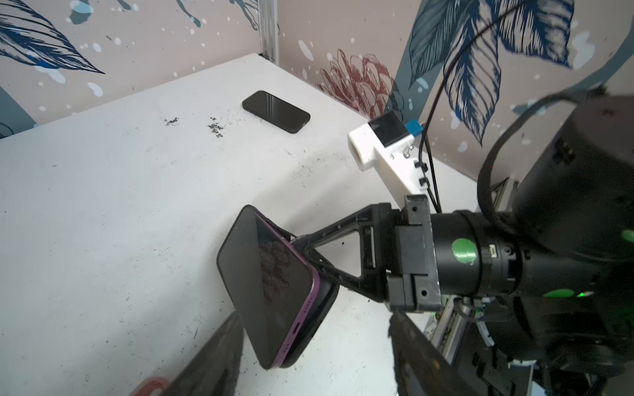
In this wrist-cam shot, is the purple phone @ <264, 274> on the left or the right side of the fingers? Reply in plain English.
In the photo, the purple phone @ <264, 274> is found to the left of the gripper.
What lateral offset separates the black phone case @ <326, 305> from the gripper's fingertips? Reply in plain English.
Lining my fingers up with the black phone case @ <326, 305> takes a sideways move of 10 millimetres right.
Along the approach vector, what's the offset from the TCP to the black phone case @ <326, 305>? Reply in plain English.
The approach depth from the fingertips to the black phone case @ <326, 305> is about 55 millimetres.
From the fingertips, how far forward (along the gripper axis) is the purple phone @ <264, 274>? Reply in plain English.
Ignoring sideways offset, the purple phone @ <264, 274> is ahead of the fingertips along the tool axis by 76 millimetres.
